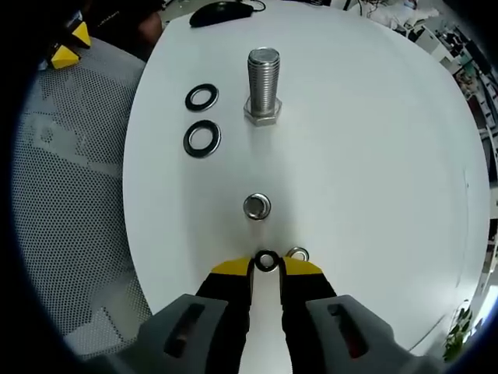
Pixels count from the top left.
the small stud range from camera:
5in.
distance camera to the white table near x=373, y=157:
5in.
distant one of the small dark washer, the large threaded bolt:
The small dark washer.
